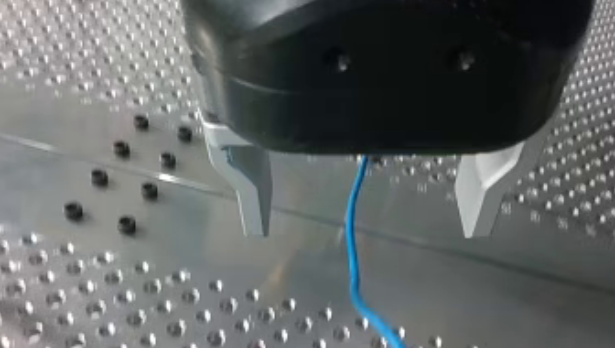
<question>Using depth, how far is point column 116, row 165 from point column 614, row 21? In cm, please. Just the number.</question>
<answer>63.4</answer>
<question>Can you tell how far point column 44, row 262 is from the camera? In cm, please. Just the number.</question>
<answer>28.8</answer>
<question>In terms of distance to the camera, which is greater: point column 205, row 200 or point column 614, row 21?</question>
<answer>point column 614, row 21</answer>
